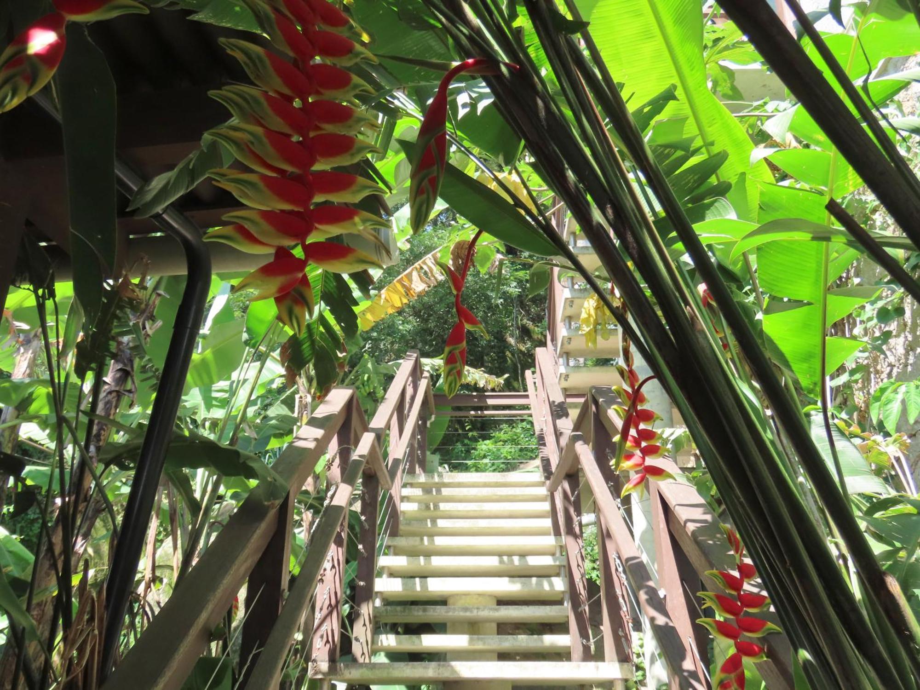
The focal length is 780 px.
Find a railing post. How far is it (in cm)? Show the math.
Position in the image: (336, 552)
Endpoints: (323, 660), (352, 395)
Span in the image = sqrt((352 - 323)^2 + (660 - 395)^2) = 267 px
Real span: about 112.7 cm
Distance = focal length * real span / span in the image = 780 * 112.7 / 267 = 329.2 cm
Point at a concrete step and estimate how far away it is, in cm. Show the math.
Position in the image: (472, 643)
Endpoints: (374, 643), (569, 643)
Span in the image = 569 - 374 = 195 px
Real span: about 95.5 cm
Distance = focal length * real span / span in the image = 780 * 95.5 / 195 = 382.0 cm
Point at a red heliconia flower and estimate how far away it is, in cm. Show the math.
Position in the image: (436, 144)
Endpoints: (412, 231), (467, 60)
Span in the image = sqrt((467 - 412)^2 + (231 - 60)^2) = 180 px
Real span: about 23.4 cm
Distance = focal length * real span / span in the image = 780 * 23.4 / 180 = 101.4 cm
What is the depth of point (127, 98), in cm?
196.1
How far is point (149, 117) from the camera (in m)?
1.928
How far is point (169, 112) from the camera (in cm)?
192.2
